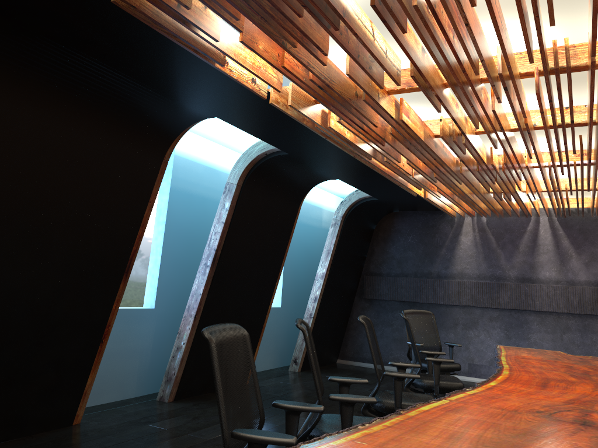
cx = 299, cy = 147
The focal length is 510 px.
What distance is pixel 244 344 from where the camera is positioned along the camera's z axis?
2954mm

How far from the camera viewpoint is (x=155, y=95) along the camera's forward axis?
463 centimetres

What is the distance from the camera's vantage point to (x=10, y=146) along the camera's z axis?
3.97 meters

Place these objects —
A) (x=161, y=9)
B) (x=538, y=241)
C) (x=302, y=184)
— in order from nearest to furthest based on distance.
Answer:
(x=161, y=9) < (x=302, y=184) < (x=538, y=241)

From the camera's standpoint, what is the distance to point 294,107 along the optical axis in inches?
171

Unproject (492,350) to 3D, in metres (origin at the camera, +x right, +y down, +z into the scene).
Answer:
(3.43, 3.60, 9.07)

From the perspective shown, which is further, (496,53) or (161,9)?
(496,53)

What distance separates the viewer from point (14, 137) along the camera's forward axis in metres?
3.99

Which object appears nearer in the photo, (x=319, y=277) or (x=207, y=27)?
(x=207, y=27)

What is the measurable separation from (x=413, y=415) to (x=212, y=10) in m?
2.48

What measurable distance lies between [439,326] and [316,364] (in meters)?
6.68

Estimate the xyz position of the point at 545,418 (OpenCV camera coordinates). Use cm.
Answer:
(139, 153, 288)

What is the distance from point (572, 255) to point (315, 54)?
25.1ft

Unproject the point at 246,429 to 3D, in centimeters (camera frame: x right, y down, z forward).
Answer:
(-24, 127, 231)

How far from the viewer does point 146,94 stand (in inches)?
180

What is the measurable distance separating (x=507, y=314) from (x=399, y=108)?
20.5 ft

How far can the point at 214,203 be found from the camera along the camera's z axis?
798cm

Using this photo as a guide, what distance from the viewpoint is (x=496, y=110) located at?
13.8 ft

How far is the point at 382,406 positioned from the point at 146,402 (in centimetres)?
324

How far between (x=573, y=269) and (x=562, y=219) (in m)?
0.86

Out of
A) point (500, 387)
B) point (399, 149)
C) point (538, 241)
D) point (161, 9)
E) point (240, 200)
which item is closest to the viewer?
point (161, 9)

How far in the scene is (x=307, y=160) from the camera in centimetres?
663

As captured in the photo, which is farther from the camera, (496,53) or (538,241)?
(538,241)
